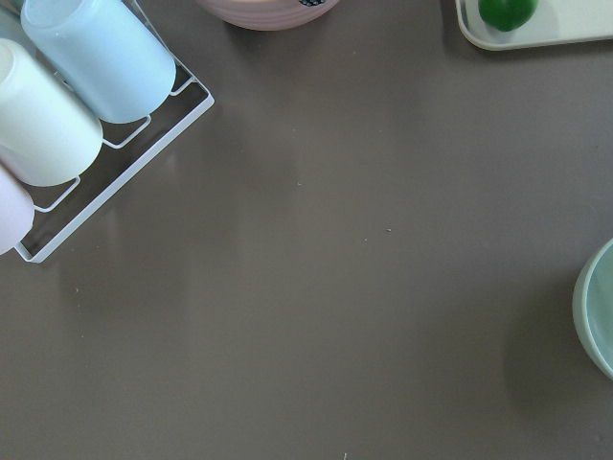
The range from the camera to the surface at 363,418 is 367 millimetres.
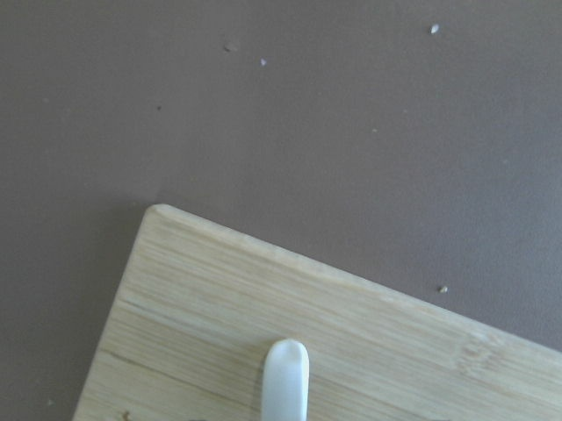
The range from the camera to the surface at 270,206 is 179 millimetres.
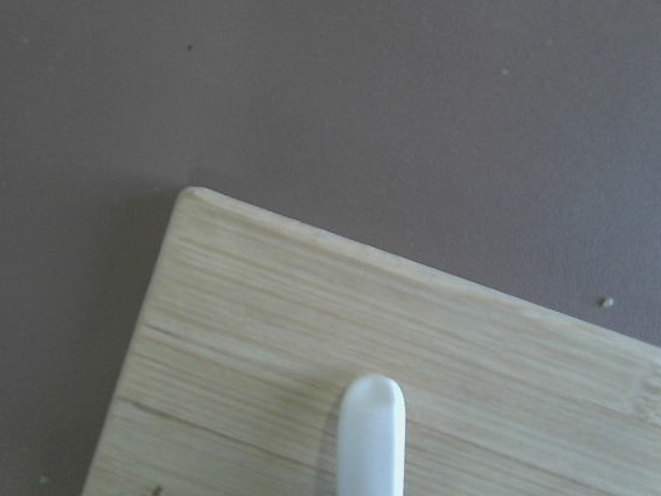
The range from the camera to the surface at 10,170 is 174 millimetres.
